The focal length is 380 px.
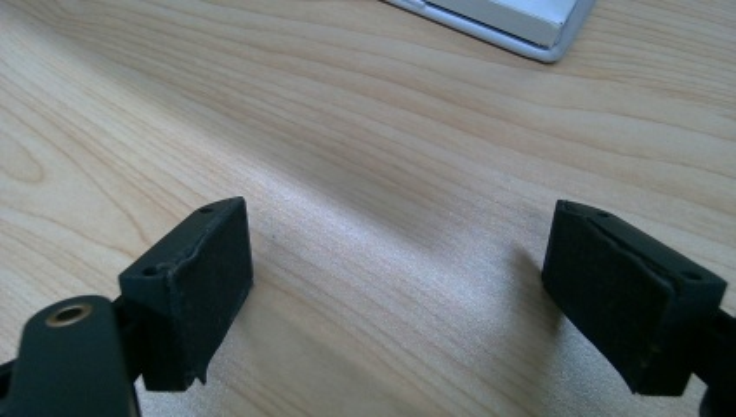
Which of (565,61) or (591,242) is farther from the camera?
(565,61)

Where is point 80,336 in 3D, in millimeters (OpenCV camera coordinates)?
(-42, 19, 55)

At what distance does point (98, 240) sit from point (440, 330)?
0.322 feet

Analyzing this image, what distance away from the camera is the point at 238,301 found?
0.289ft

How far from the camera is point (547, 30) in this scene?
0.127 m

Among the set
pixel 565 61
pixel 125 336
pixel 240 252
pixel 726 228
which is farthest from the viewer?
pixel 565 61

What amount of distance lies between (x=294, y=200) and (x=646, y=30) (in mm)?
152

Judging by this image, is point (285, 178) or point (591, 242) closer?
point (591, 242)

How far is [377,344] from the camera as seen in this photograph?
0.094 metres

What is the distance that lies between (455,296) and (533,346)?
0.022m

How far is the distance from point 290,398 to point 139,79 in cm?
12.1

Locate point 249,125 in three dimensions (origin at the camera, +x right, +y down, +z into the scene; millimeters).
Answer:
(-39, -27, 125)

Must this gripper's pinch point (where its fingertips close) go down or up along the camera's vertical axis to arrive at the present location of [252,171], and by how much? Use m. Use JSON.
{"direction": "up", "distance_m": 0.018}

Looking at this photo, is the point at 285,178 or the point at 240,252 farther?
the point at 285,178

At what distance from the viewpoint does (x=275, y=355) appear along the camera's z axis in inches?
3.66

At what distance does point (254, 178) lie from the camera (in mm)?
116

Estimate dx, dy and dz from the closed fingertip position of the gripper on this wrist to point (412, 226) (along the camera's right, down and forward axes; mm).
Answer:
(4, -1, -3)

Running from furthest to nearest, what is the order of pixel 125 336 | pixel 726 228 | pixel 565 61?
pixel 565 61 > pixel 726 228 > pixel 125 336

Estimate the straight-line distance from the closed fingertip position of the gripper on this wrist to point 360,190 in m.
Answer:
0.016

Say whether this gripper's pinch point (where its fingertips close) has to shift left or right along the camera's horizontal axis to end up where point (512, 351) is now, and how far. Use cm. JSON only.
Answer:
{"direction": "right", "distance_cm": 2.7}

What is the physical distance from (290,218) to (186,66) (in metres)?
0.075

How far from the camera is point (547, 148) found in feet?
0.399

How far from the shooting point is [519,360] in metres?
0.093

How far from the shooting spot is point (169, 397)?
3.15 inches

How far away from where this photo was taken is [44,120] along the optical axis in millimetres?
126

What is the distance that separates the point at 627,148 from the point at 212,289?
129 mm

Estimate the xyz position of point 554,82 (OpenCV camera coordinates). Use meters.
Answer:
(0.067, -0.045, 0.135)
